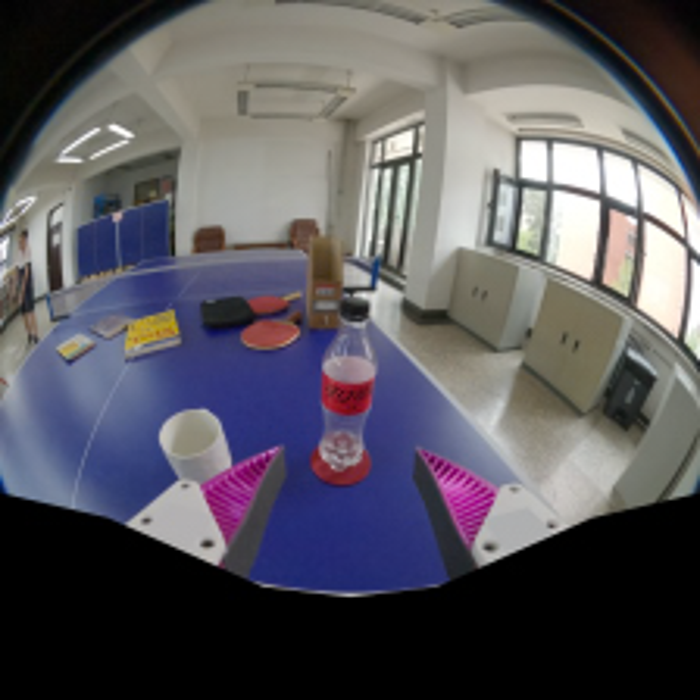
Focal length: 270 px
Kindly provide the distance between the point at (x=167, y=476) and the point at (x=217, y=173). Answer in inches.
256.0in

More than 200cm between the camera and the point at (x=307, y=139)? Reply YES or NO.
YES

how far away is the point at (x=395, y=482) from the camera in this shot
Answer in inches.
14.2in

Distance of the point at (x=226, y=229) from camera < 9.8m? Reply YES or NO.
YES

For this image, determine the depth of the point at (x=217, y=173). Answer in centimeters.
457.7cm

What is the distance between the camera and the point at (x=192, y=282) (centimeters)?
122.6cm

